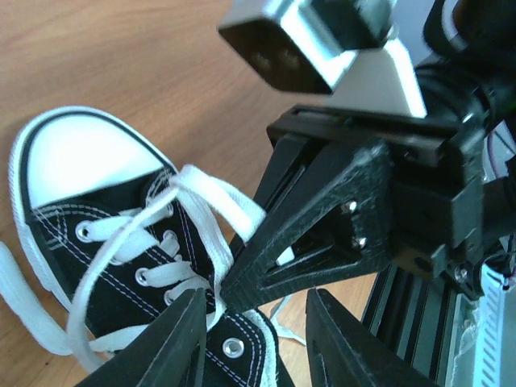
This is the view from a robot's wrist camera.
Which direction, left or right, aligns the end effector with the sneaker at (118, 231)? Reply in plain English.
The lateral correction needed for the sneaker at (118, 231) is to the left.

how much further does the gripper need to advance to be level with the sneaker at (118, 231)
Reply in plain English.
The approach-axis offset between the TCP and the sneaker at (118, 231) is 0.025 m.

